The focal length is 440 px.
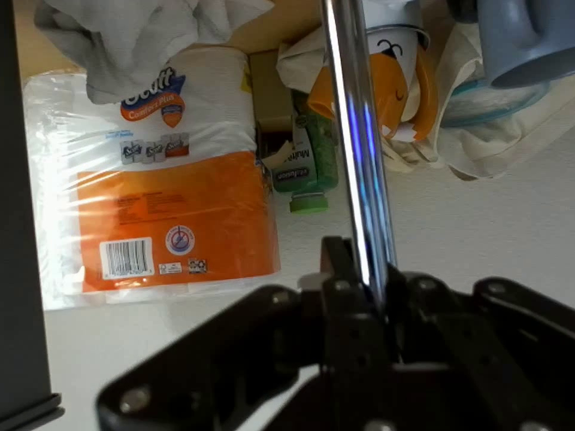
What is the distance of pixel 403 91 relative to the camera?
0.400m

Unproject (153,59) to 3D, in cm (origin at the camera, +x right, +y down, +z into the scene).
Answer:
(-12.6, -14.7, 41.0)

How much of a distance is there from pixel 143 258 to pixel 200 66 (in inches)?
9.96

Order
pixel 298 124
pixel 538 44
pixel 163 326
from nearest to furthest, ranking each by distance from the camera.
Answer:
1. pixel 538 44
2. pixel 298 124
3. pixel 163 326

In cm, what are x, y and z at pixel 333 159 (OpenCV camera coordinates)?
(7.4, -9.0, 70.7)

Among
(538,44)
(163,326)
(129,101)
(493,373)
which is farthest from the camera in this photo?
(163,326)

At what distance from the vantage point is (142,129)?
0.545 meters

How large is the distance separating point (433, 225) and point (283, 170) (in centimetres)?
37.2

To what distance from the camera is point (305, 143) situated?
0.672 metres

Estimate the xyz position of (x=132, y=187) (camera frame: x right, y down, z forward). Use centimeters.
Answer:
(-19.4, -3.6, 53.9)

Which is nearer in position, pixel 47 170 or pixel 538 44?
pixel 538 44

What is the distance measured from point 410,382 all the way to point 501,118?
2.339 feet

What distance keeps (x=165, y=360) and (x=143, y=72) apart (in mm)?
363

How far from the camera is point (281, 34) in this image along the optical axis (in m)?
0.545

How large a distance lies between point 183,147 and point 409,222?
522mm

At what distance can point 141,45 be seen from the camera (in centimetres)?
39.4

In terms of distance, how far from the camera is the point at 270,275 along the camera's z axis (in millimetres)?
562

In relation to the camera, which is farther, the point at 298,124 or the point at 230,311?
the point at 298,124

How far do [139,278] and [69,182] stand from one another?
0.512ft

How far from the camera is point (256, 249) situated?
1.778 feet

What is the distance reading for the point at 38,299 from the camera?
0.311m

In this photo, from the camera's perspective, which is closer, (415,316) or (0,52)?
(415,316)

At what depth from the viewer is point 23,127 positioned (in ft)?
1.055
